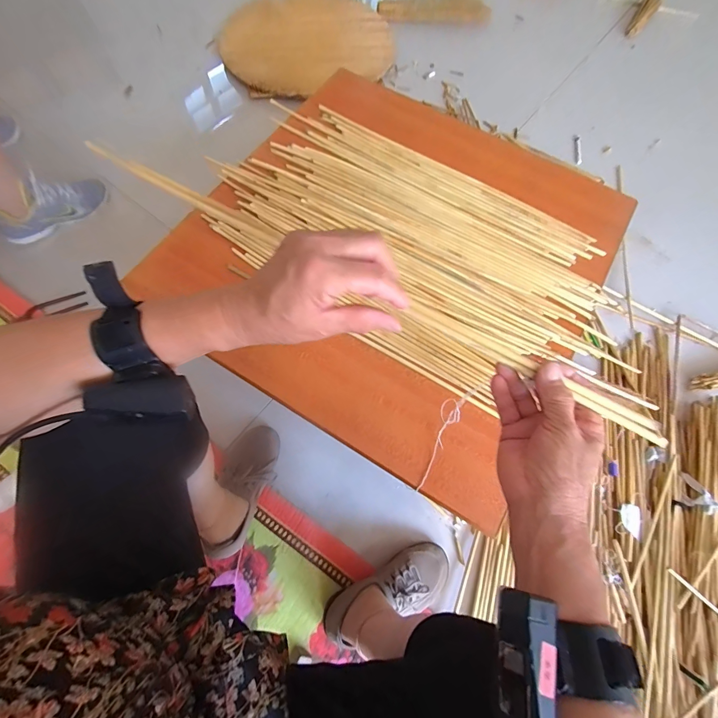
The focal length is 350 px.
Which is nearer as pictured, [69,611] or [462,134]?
[69,611]

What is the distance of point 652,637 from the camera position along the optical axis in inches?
25.04

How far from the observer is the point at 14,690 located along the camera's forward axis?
0.176 m

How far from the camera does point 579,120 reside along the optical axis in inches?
42.96

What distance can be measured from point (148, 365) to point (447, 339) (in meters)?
0.430

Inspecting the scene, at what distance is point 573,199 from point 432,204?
0.278m

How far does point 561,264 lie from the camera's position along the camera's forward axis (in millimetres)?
621

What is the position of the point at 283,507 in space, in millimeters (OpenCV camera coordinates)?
(-150, 294, 690)

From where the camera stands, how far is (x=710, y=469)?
712 mm

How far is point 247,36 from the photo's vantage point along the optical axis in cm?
114.2

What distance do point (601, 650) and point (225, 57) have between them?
1572mm

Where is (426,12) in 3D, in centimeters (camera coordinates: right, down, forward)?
(24.2, -124.7, 125.4)

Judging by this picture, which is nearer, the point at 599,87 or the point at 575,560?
the point at 575,560

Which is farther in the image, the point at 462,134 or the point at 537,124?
the point at 537,124

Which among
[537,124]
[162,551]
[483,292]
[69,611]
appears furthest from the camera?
[537,124]

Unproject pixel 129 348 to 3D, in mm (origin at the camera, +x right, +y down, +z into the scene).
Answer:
(-173, -8, 263)

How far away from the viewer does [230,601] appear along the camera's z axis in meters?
0.359

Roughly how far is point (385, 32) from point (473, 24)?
1.160ft

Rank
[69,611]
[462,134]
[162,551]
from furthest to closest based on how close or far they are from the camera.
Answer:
1. [462,134]
2. [162,551]
3. [69,611]

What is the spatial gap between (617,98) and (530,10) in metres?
0.565

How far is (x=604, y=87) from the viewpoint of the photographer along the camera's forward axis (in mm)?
1162

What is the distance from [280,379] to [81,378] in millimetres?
288

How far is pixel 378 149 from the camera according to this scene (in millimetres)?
706
